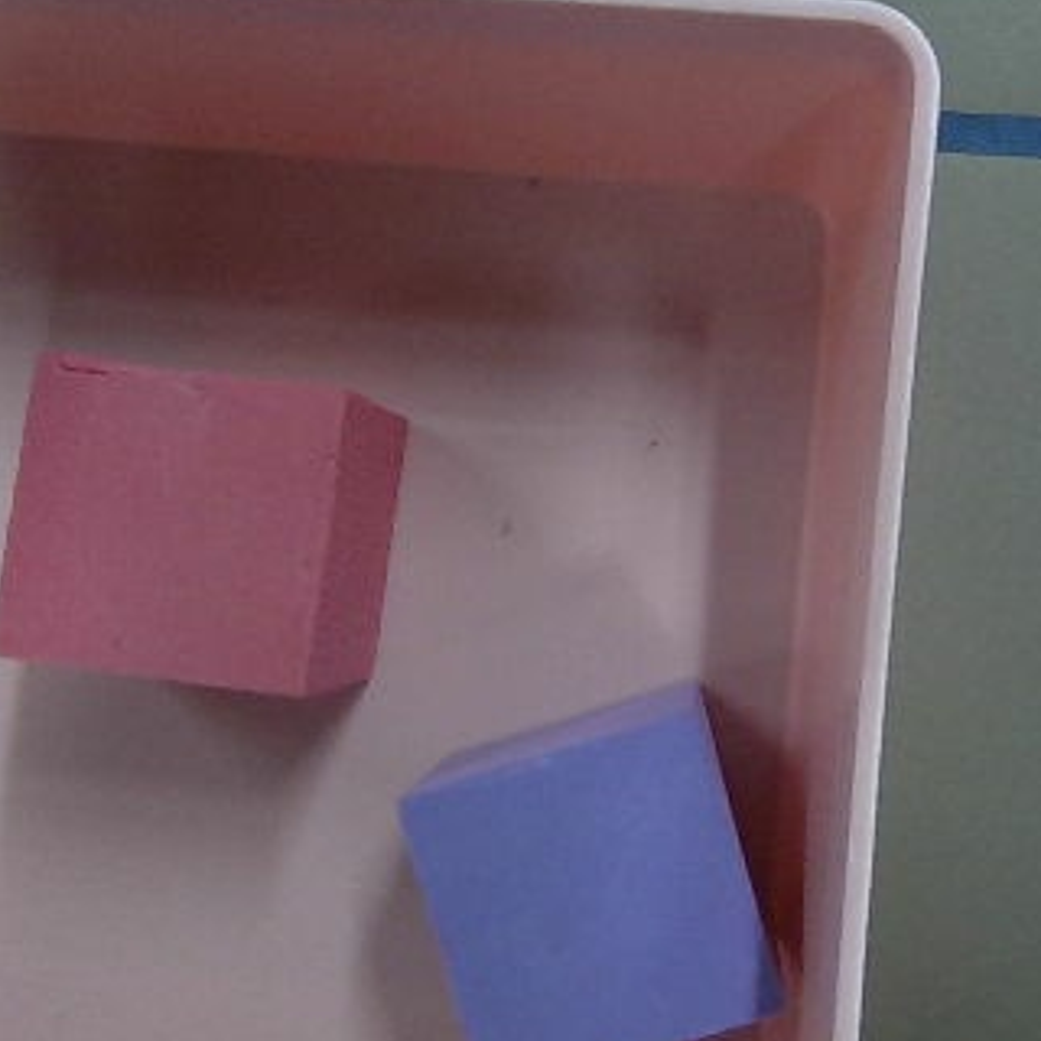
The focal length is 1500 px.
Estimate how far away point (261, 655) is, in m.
0.295
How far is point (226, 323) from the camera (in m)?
0.360
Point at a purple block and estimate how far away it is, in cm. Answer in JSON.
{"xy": [574, 844], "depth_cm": 29.4}
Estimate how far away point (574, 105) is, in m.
0.312
